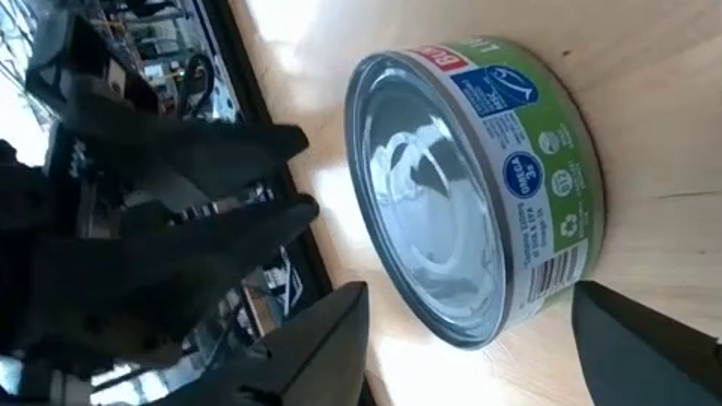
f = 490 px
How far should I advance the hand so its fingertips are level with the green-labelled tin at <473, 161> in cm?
about 0.9 cm
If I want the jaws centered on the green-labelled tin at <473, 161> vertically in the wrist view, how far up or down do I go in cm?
3.0 cm up
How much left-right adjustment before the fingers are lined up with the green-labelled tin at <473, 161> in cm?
0.1 cm left
